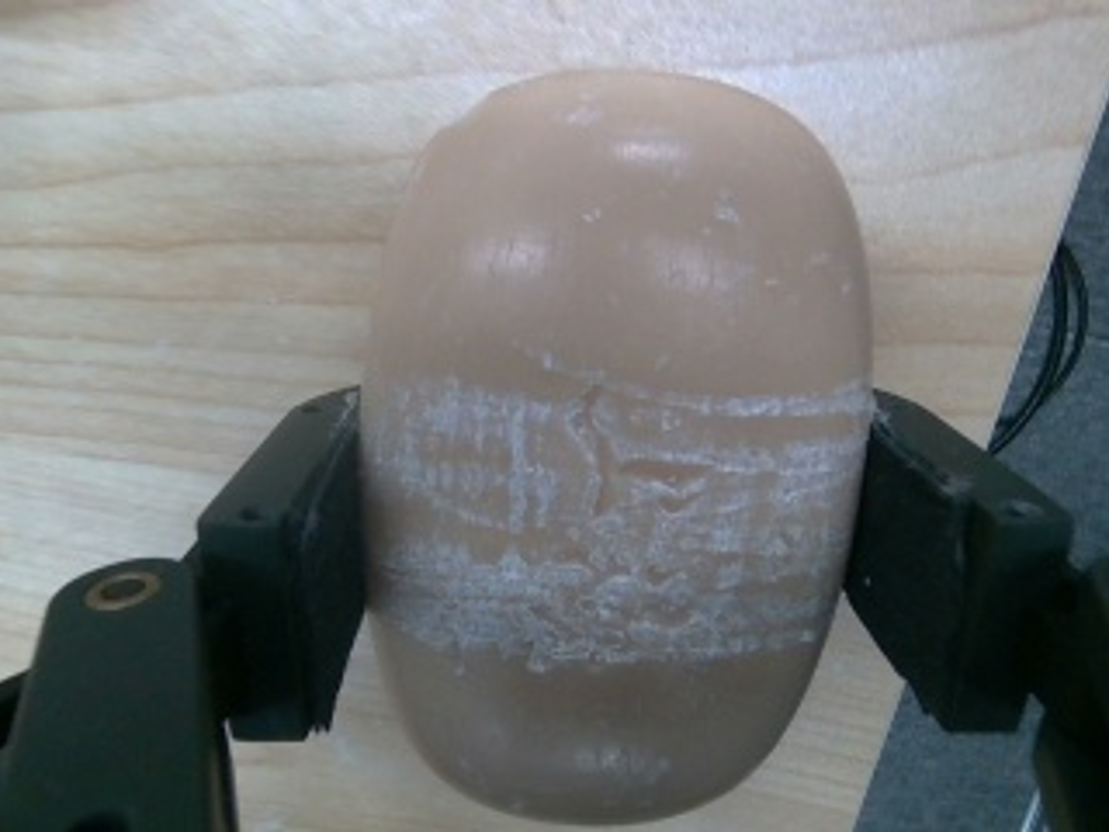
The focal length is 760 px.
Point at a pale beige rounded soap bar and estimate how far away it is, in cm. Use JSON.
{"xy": [622, 407], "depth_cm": 7.3}
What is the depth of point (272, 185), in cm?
10.4
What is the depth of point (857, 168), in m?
0.10
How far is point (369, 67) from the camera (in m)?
0.10
